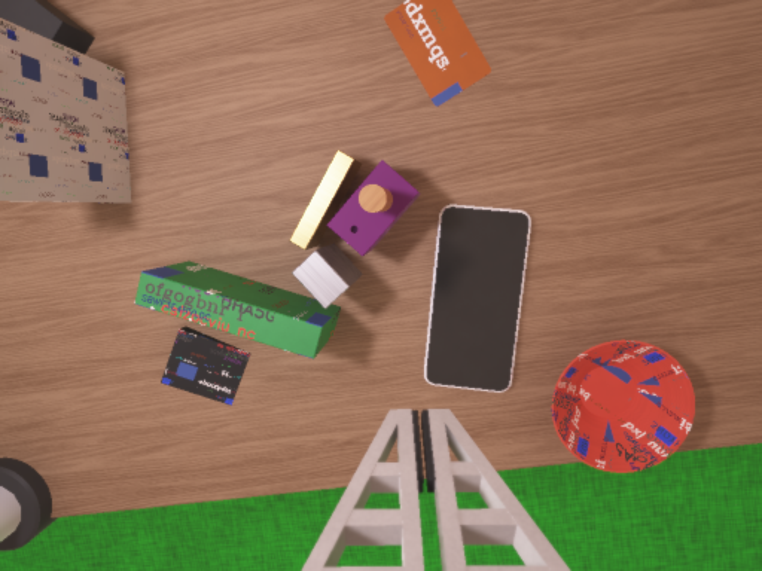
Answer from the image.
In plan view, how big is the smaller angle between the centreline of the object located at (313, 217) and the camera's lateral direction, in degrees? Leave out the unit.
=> 60
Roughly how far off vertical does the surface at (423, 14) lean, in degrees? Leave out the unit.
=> 90
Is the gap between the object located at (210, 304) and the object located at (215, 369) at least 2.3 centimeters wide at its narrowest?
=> Yes
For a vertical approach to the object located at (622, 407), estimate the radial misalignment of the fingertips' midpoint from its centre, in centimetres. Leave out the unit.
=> 19.0
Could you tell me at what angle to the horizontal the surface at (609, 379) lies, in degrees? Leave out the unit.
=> 0
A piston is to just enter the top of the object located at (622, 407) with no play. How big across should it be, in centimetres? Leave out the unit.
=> 10.8
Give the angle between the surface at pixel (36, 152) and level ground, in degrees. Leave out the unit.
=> 90
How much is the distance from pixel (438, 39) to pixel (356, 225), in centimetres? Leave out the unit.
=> 17.4
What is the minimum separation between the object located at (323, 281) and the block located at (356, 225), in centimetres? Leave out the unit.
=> 1.7
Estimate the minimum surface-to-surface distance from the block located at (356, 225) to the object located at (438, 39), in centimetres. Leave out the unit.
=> 6.3
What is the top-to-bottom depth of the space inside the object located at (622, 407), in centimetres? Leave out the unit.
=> 3.9
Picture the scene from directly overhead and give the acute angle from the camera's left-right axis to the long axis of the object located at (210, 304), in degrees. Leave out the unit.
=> 16
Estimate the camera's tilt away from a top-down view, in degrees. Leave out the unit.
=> 10
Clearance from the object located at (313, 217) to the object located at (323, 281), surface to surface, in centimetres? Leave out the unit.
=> 0.8
